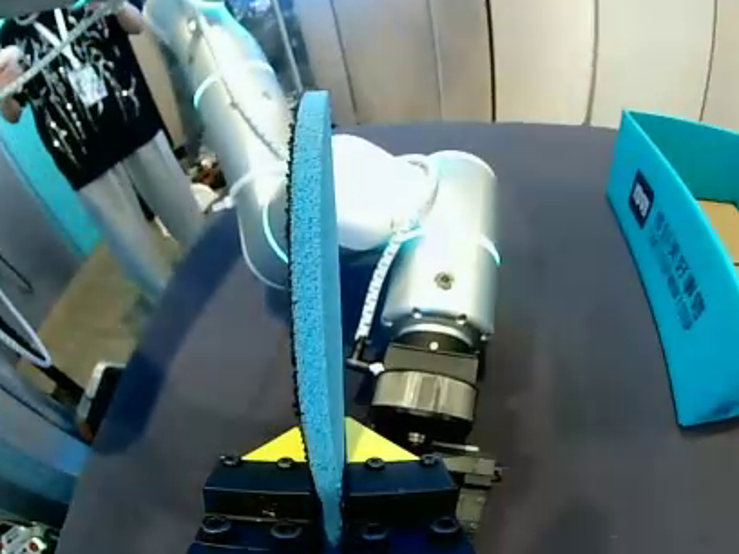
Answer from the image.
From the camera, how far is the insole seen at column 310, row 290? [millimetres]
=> 75 millimetres
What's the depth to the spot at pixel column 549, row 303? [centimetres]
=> 39.1 centimetres
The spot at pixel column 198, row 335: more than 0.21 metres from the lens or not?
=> yes
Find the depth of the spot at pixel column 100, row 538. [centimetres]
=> 25.7 centimetres
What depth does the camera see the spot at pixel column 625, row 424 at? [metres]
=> 0.284 metres
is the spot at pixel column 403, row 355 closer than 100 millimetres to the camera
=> no
